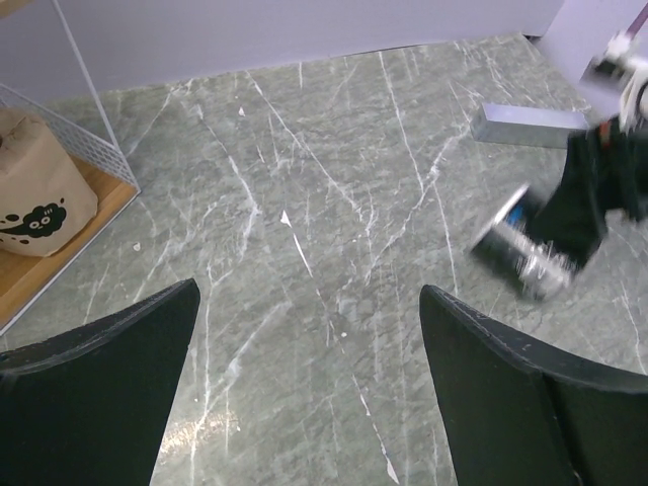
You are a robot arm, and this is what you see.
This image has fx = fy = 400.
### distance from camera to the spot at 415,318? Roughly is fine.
18 inches.

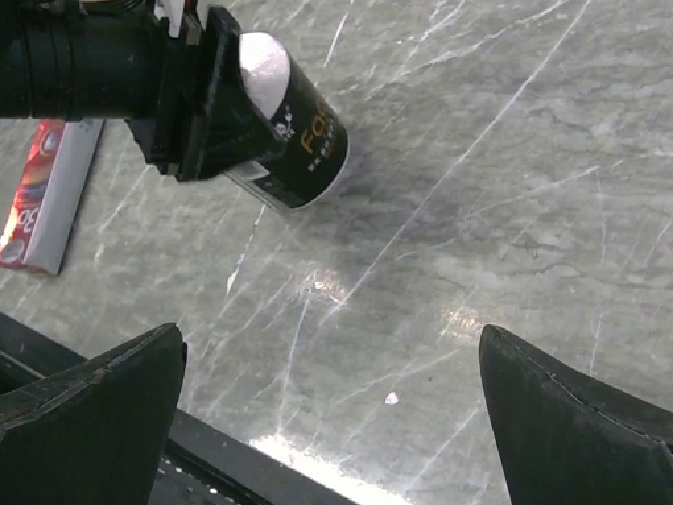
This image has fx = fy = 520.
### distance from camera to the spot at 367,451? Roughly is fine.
14 inches.

